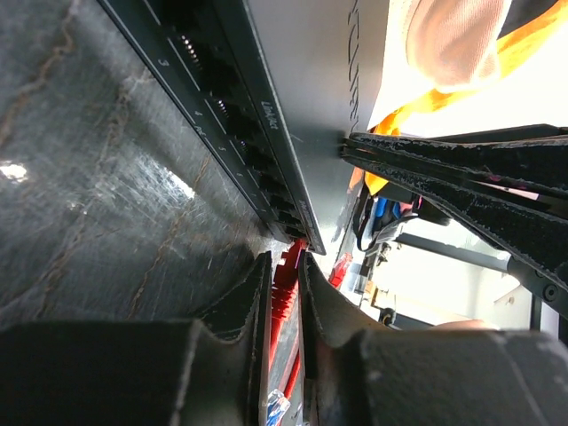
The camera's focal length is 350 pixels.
farther of the spot at pixel (436, 278) and the spot at pixel (108, 164): The spot at pixel (436, 278).
viewer distance to the spot at pixel (269, 259): 0.133 m.
camera range to the spot at pixel (283, 223): 0.130 m.
the spot at pixel (157, 303) depth estimate: 0.087 m.
the spot at pixel (216, 82) range from camera: 0.061 m.
the spot at pixel (402, 145) camera distance: 0.112 m.
range the spot at pixel (283, 223) to the spot at pixel (269, 259): 0.015 m.
Distance (the spot at pixel (402, 145), the spot at pixel (436, 278)): 4.733 m.
